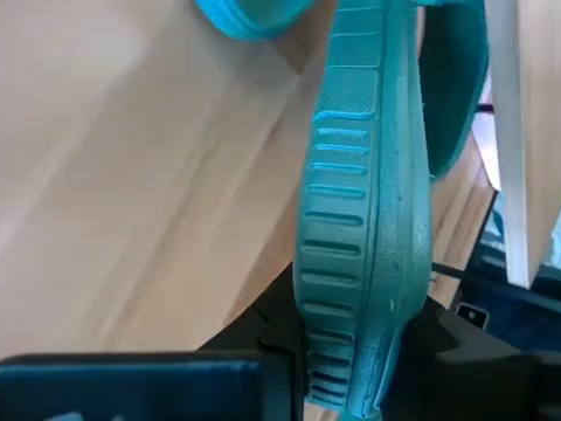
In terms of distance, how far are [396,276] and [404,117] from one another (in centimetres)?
3.1

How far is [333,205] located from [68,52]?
0.501ft

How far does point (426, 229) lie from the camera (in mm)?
71

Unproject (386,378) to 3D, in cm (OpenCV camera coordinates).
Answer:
(2.1, 3.3, 7.3)

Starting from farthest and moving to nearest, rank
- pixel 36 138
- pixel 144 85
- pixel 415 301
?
pixel 144 85, pixel 36 138, pixel 415 301

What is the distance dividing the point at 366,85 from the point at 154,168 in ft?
0.49

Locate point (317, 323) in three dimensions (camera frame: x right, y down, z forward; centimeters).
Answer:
(0.7, 2.2, 7.2)

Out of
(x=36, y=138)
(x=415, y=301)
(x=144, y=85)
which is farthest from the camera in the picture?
(x=144, y=85)

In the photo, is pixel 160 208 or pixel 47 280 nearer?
pixel 47 280

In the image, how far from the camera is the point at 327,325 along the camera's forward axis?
72mm

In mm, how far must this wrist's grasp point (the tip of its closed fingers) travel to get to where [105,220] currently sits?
133

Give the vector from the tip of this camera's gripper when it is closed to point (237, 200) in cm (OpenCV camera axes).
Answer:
(-4.5, -2.6, 13.5)

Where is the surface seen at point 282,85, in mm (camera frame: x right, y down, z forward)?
(2, -82, 251)

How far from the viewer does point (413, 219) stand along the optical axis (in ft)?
0.23

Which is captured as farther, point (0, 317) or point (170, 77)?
point (170, 77)

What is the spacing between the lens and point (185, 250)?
0.22m

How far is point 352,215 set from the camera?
0.07 metres

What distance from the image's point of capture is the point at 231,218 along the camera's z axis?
243mm

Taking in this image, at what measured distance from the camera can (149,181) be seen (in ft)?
0.66

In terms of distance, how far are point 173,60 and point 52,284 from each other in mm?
123

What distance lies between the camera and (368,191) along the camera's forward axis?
0.233ft

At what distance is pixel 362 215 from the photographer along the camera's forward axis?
0.230 ft

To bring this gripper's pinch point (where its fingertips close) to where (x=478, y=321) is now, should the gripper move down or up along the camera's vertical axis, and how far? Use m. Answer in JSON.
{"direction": "down", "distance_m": 0.139}

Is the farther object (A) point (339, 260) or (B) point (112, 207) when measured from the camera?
(B) point (112, 207)

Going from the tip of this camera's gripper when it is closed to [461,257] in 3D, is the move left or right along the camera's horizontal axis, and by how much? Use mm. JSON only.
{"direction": "right", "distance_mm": 255}

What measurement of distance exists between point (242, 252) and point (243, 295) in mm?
32
